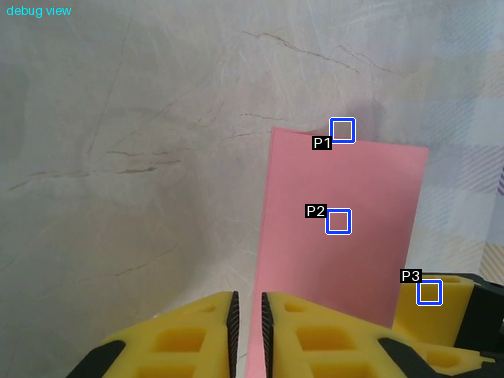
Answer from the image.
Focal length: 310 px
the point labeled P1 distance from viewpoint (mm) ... 145
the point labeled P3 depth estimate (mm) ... 178
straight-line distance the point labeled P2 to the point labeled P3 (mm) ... 96
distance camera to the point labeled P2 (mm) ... 129
